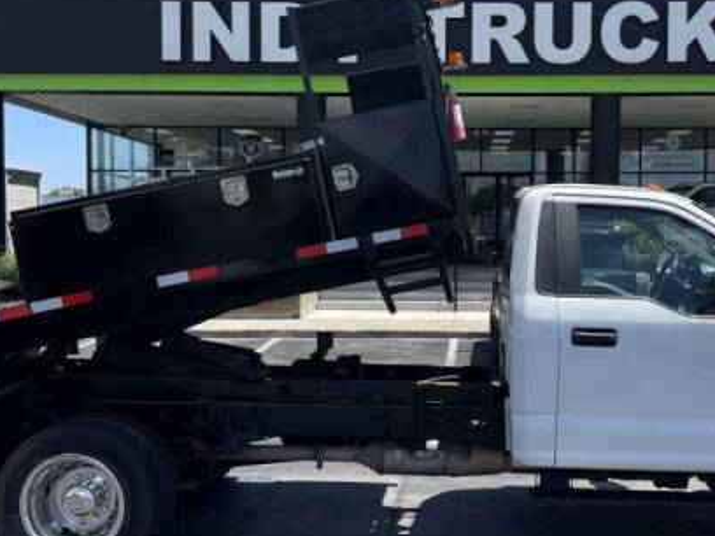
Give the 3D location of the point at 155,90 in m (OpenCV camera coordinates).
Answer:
(-4.00, -3.53, 21.45)

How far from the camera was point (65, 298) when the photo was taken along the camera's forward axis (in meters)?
5.45

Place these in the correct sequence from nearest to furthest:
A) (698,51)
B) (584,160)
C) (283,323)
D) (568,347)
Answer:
(568,347)
(283,323)
(698,51)
(584,160)

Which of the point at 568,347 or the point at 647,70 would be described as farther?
the point at 647,70

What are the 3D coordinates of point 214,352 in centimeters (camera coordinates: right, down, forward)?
(-83, 50, 626)

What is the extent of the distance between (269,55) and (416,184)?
16086 millimetres

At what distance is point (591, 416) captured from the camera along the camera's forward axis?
16.8 ft

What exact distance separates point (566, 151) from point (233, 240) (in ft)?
80.7

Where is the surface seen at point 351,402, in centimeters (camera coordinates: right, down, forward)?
(-3, 72, 565)

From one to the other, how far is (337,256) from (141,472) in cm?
146

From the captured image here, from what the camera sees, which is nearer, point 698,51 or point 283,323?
point 283,323

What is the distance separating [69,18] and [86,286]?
17019 mm

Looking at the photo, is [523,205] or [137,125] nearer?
[523,205]

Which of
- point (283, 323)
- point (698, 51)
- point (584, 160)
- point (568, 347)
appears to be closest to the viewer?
point (568, 347)

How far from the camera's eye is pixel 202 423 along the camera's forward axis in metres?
5.66

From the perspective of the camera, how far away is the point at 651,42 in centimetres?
2025

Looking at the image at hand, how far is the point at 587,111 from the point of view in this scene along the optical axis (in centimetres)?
2468

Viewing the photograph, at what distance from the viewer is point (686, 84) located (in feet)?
67.1

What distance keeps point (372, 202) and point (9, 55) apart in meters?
17.9

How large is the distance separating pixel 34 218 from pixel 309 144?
4.58ft

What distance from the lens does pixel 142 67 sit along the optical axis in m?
21.1

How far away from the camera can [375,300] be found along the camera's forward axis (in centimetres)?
1963

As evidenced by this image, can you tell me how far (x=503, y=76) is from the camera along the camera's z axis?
808 inches
